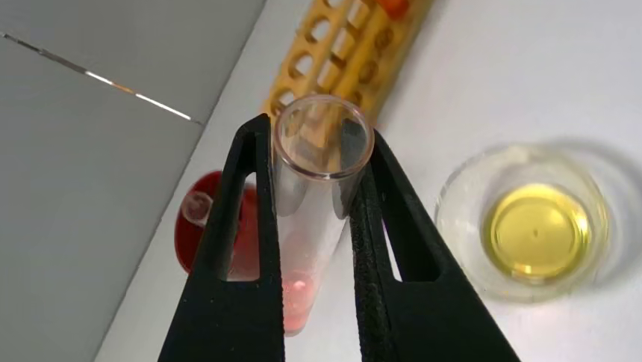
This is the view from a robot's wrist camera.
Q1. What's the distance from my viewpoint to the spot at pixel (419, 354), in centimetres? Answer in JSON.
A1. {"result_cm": 7.2}

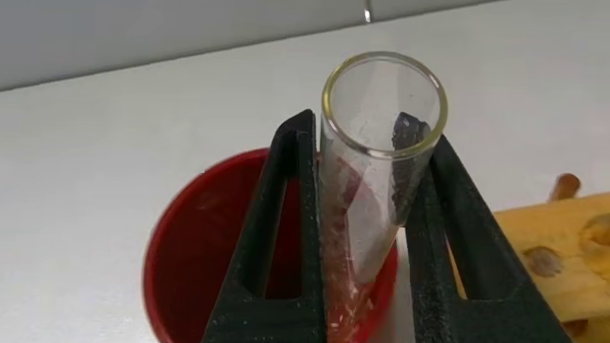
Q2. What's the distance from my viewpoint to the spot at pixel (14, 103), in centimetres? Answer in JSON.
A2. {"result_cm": 37.0}

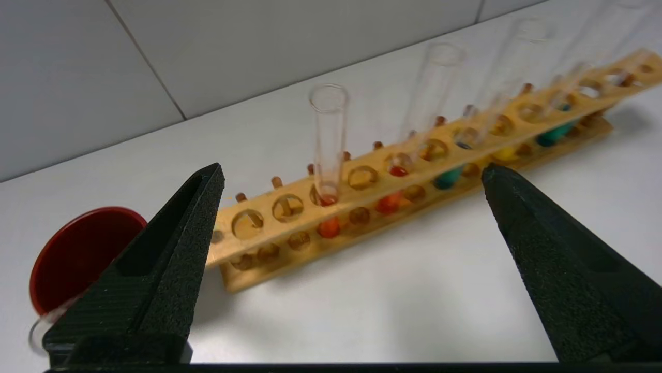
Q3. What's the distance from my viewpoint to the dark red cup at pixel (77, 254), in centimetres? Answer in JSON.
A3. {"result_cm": 24.9}

